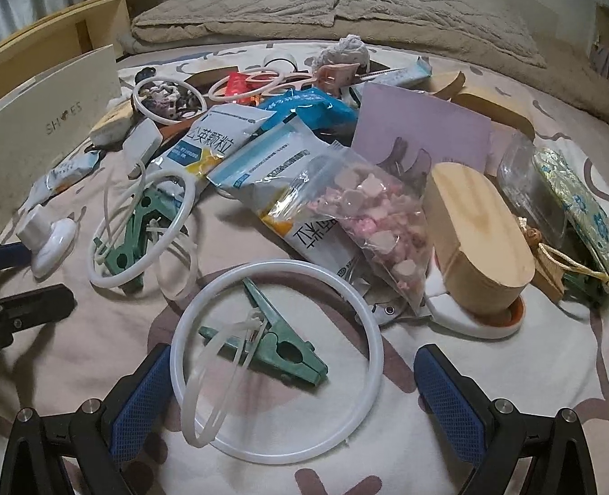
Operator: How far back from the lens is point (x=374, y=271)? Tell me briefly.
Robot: Roughly 11.1 cm from the viewpoint.
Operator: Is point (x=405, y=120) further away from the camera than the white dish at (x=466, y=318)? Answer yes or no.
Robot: Yes
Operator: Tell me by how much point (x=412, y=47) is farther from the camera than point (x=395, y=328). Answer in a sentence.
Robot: It's 48.1 cm farther away.
